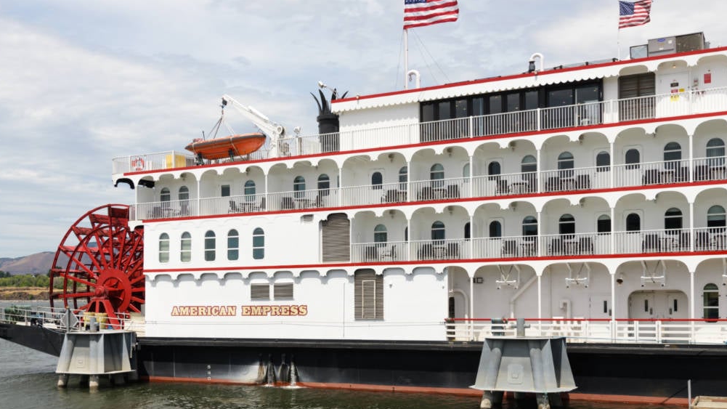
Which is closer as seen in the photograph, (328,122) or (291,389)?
(291,389)

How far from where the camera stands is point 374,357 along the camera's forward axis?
25422mm

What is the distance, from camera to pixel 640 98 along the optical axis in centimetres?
2450

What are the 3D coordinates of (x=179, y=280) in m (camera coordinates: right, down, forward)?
(-6.71, 2.76, 30.03)

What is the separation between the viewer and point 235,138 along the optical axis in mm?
30827

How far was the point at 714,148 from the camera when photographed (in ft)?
78.3

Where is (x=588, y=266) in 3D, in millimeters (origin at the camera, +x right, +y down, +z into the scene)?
(6771, 1856, 24847)

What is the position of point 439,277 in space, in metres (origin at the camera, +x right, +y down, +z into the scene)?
(2.40, 2.29, 25.97)

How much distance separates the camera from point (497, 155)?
26872mm

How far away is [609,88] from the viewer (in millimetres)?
25557

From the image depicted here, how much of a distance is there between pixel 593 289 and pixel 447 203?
5174mm

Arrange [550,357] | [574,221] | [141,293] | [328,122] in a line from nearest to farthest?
1. [550,357]
2. [574,221]
3. [328,122]
4. [141,293]

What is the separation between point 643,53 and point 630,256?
681cm

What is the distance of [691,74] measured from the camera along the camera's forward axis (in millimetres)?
24527

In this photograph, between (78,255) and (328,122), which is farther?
(78,255)

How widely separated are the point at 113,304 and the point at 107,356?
959 centimetres

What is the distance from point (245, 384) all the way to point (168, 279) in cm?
538

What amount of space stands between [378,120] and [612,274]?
9778 millimetres

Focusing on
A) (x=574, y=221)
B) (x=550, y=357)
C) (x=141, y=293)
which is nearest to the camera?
(x=550, y=357)

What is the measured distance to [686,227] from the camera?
78.4ft

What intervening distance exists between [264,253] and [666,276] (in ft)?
43.2

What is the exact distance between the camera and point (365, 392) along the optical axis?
25304 millimetres

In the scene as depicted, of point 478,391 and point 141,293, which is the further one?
point 141,293
